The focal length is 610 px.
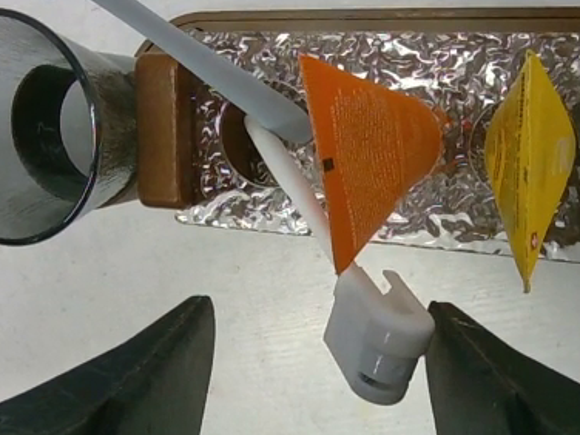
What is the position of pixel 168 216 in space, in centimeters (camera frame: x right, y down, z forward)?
(-7.1, 0.0, 36.2)

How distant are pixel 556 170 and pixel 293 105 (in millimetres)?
110

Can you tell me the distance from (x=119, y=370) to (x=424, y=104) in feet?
0.465

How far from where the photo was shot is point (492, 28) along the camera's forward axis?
0.846ft

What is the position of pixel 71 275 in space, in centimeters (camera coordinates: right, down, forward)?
(-13.9, 3.7, 39.4)

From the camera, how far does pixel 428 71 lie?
204mm

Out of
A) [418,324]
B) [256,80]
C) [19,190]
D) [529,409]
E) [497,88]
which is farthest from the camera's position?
[19,190]

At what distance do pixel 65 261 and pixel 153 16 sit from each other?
0.855 feet

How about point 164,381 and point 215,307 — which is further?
point 215,307

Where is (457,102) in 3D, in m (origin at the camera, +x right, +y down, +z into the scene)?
(0.057, -0.039, 0.203)

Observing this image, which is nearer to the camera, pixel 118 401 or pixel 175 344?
pixel 118 401

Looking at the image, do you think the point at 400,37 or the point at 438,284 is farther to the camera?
the point at 438,284

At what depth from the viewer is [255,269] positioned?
0.348 meters

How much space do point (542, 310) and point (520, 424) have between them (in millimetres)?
242

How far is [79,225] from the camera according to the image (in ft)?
1.264

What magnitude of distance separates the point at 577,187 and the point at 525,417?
14.1 cm

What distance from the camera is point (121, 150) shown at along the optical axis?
225mm

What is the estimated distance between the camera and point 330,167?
12.9 centimetres

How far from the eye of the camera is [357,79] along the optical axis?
0.145 metres

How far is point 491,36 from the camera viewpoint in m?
0.199

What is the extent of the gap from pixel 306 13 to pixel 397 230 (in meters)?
0.129

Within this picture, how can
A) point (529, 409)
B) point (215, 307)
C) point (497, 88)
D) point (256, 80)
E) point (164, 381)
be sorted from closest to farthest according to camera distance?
point (529, 409), point (164, 381), point (497, 88), point (256, 80), point (215, 307)

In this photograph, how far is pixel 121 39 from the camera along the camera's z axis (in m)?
0.353
